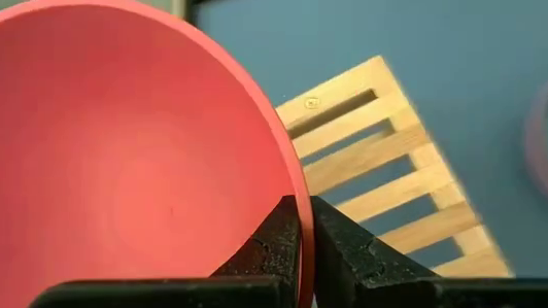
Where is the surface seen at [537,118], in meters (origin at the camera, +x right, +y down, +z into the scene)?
(0.262, -0.035, 0.330)

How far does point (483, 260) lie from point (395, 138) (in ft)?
0.297

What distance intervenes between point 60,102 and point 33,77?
0.042 ft

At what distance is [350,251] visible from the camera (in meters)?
0.068

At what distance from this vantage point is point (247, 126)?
119 millimetres

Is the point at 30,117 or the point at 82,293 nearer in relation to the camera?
the point at 82,293

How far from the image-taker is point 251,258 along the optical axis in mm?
66

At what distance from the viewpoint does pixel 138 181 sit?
5.68 inches

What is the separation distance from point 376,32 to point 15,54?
40.1 cm

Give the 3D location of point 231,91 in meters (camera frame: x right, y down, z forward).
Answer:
(-0.015, -0.021, 0.114)

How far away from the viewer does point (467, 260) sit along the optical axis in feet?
0.644

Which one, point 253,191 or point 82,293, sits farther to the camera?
point 253,191

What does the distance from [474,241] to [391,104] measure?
10.3cm

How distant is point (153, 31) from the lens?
10.8 centimetres

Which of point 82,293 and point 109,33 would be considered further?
point 109,33

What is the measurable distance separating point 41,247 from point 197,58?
106mm

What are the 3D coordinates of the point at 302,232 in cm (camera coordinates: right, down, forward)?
(0.7, 2.1, 8.8)

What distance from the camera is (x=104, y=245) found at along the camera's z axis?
144 mm

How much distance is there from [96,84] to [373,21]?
38.9 centimetres

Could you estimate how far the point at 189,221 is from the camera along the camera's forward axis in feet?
0.463

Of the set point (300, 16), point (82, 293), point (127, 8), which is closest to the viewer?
point (82, 293)

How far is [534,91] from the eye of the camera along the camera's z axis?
1.138 feet

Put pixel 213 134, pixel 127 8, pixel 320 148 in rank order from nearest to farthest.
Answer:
pixel 127 8 → pixel 213 134 → pixel 320 148
